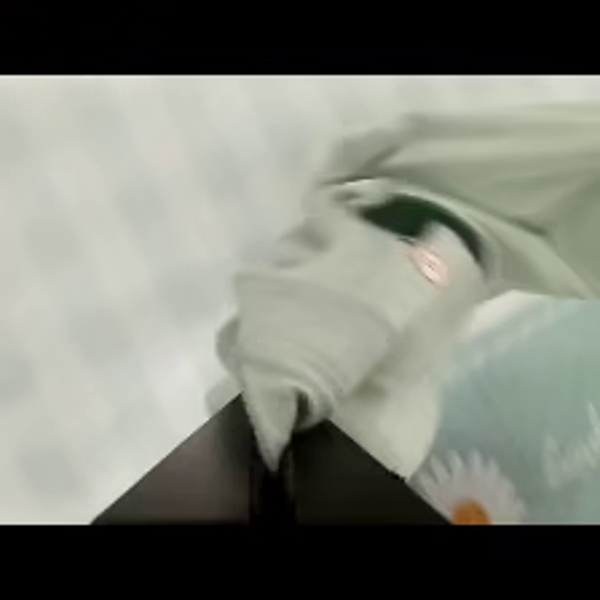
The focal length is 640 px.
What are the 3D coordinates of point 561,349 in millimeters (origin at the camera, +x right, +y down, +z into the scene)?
(282, 39, 645)

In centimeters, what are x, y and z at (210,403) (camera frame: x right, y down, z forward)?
(-5.6, 7.4, 51.5)

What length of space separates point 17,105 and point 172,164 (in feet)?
0.41

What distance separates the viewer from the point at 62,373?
486 millimetres

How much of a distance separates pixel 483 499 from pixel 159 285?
1.113ft

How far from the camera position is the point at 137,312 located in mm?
511

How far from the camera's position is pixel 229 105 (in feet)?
1.84

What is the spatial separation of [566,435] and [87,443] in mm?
439

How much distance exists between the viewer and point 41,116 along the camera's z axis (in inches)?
19.82

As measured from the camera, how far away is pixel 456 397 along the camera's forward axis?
0.59 metres

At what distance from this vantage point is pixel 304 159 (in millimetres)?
582

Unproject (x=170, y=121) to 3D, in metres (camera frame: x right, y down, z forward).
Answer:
(-0.092, -0.159, 0.541)

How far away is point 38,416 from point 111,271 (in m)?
0.12

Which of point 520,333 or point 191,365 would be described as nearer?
point 191,365

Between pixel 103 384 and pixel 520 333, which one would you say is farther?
pixel 520 333

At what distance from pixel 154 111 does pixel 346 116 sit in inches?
7.14

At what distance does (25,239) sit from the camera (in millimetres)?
490

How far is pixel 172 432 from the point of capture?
0.50 m

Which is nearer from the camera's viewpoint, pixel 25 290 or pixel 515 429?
pixel 25 290

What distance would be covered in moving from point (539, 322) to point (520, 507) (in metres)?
0.18

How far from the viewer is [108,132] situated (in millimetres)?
521
